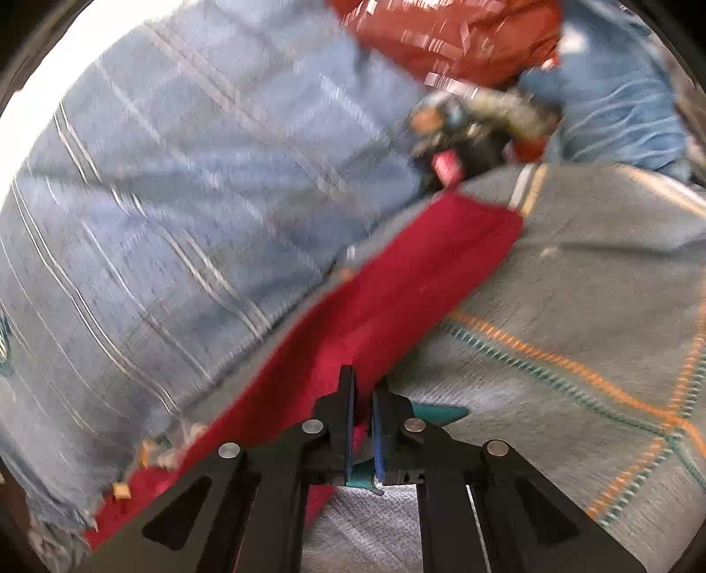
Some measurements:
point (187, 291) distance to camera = 215 mm
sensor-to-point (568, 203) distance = 127 mm
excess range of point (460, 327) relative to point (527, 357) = 30 mm
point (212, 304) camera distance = 227 mm
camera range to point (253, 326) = 249 mm
